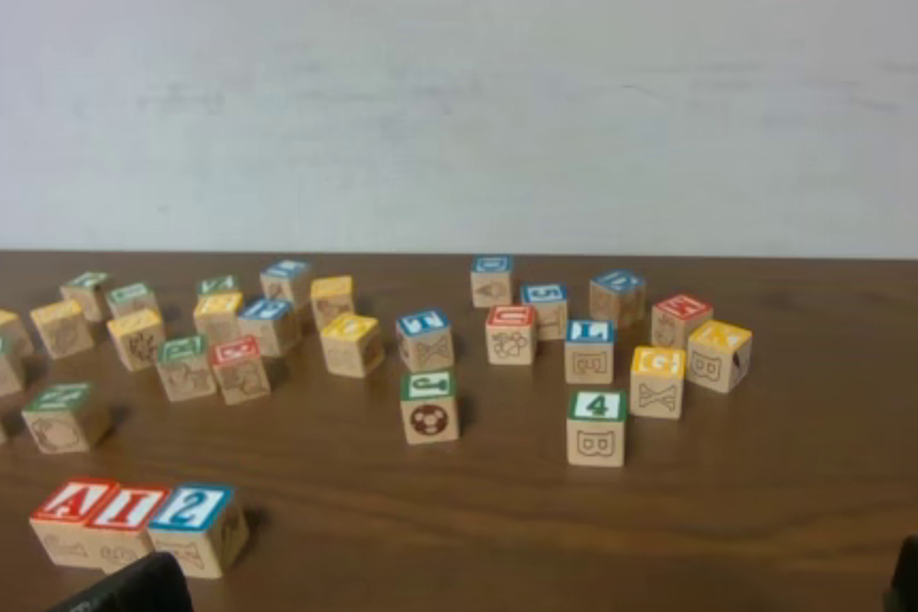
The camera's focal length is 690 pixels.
Using only one horizontal arrow key, which one, left or right, walks a crosshair from the cube at column 718, row 342 onto the green block at column 67, row 395? Format: JSON
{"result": "left"}
Would pulling the cube at column 718, row 342 toward the green block at column 67, row 395 mean dragging it to the right in the image? Format: JSON
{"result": "no"}
